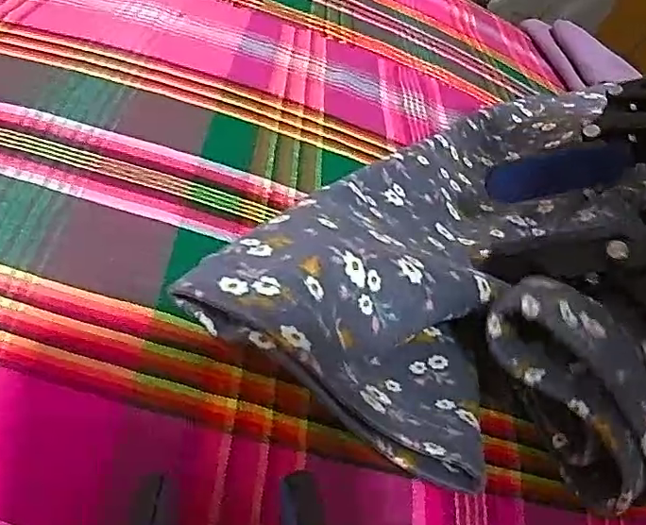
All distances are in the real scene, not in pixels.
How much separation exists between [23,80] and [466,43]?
1.272ft

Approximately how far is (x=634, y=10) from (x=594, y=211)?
5.578 ft

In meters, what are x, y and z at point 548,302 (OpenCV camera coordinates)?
(0.067, 0.010, 0.163)

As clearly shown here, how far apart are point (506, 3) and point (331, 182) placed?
1701 mm

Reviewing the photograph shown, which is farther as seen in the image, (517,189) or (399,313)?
(517,189)

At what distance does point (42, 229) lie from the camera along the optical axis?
16.1cm

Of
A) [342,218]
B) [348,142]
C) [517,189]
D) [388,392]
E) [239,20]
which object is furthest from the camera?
[239,20]

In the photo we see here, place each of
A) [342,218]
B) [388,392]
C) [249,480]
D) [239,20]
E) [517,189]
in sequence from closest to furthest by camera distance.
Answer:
[249,480] → [388,392] → [342,218] → [517,189] → [239,20]

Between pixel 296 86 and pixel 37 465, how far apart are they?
0.734 feet

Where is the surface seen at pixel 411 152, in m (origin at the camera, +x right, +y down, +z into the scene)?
(0.040, -0.050, 0.256)

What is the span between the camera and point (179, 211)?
0.625 ft

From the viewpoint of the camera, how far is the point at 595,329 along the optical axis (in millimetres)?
158

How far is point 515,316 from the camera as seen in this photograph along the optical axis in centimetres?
17.0

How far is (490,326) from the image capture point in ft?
0.570

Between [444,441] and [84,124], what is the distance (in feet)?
0.552

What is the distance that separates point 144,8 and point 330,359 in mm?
239

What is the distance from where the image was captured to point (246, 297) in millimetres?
146

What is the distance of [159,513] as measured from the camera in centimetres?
9.4

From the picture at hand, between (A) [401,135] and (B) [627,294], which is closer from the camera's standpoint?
(B) [627,294]

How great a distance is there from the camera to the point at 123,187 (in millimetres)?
188

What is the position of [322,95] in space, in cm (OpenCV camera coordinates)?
(0.2, -8.5, 28.8)

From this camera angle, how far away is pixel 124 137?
0.206 meters

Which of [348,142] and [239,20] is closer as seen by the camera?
[348,142]
